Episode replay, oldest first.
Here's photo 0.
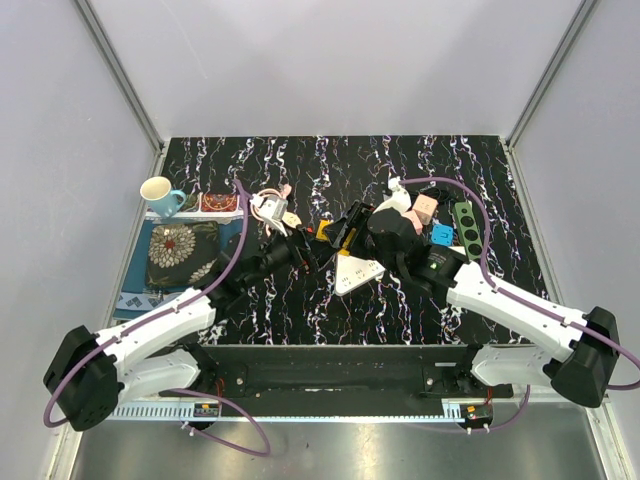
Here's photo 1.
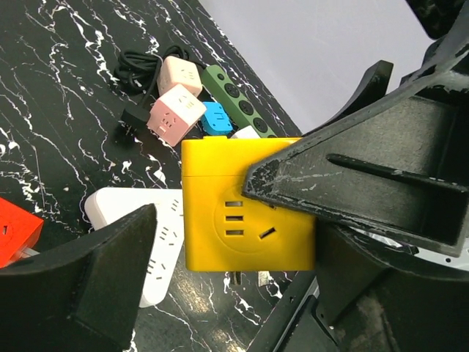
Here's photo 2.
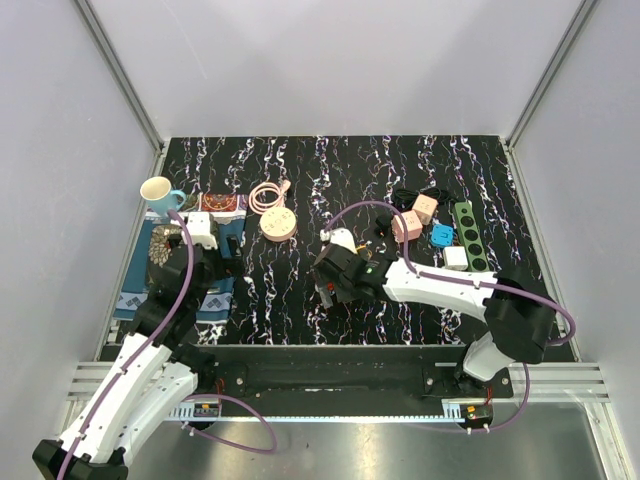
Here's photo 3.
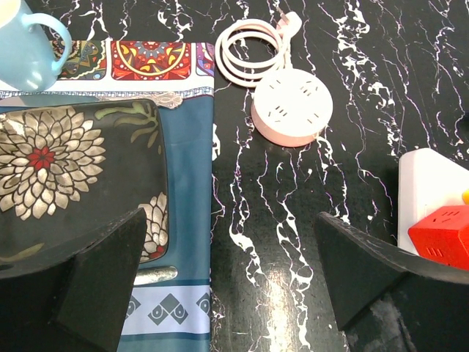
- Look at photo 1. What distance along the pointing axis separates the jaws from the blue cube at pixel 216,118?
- The blue cube at pixel 216,118 is 33.8 cm ahead.
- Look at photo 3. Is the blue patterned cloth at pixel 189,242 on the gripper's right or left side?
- I'd say left.
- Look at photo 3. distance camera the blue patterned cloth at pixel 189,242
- 31.0 cm.
